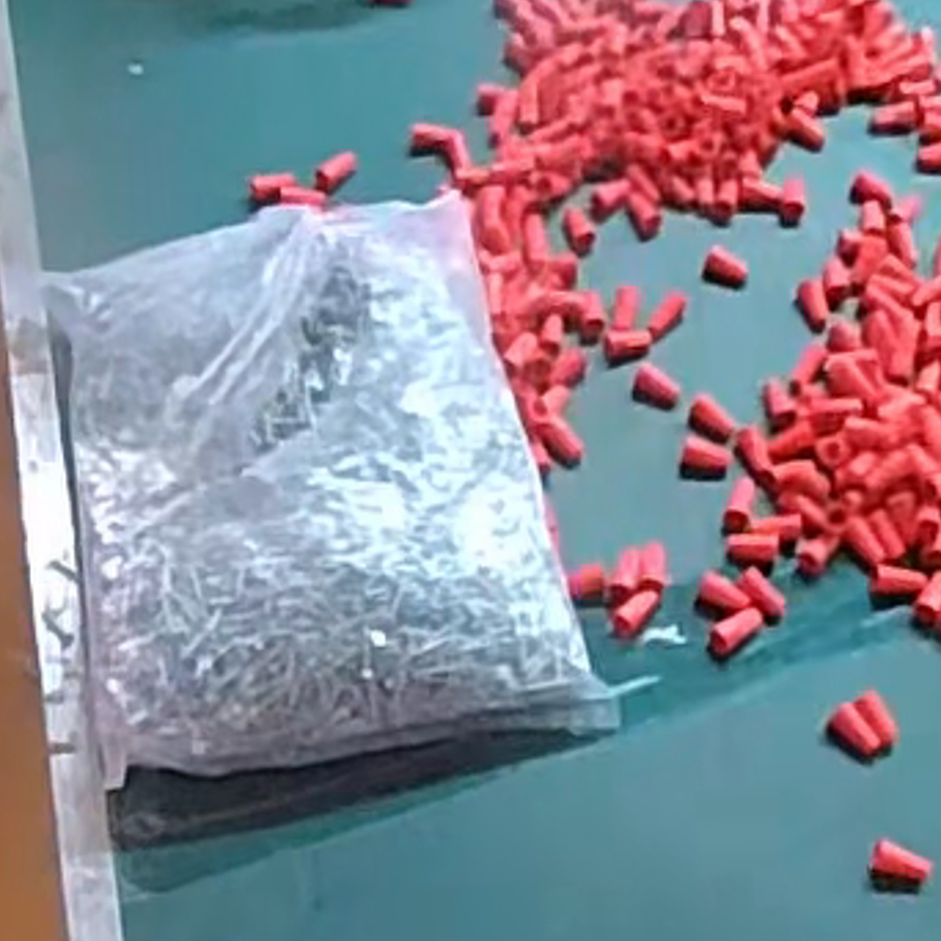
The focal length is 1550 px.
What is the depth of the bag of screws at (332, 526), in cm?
66.3
